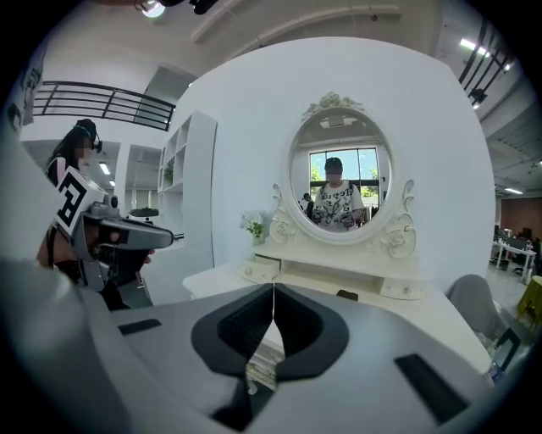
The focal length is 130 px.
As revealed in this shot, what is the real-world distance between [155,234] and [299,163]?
2.050 ft

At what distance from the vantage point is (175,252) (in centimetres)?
81.4

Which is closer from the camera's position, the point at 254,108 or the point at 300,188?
the point at 300,188

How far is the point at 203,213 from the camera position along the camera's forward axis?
1008mm

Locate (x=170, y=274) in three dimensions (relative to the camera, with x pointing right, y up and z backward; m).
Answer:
(-0.766, -0.410, -0.769)

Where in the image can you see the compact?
(345, 295)

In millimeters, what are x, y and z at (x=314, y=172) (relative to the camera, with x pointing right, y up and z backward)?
(199, 224, -570)

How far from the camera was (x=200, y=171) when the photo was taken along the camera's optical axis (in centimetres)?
94.8

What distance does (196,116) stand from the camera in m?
0.831

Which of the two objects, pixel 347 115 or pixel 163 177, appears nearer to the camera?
pixel 347 115

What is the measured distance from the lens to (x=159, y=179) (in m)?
1.302

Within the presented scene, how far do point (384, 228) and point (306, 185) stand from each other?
38.8 cm

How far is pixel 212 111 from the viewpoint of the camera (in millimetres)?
1053

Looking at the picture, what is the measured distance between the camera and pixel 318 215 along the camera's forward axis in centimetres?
57.1

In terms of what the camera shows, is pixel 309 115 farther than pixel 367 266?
Yes

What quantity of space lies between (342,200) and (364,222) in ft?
0.434

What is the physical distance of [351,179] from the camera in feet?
1.609

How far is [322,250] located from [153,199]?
2.306 meters
